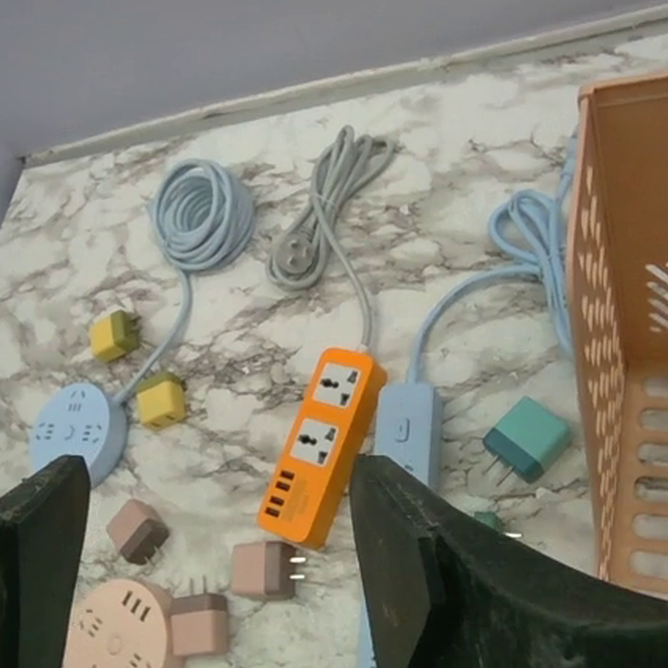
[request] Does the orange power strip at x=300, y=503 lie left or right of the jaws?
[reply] right
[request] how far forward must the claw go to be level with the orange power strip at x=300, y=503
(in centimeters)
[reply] 18.4 cm
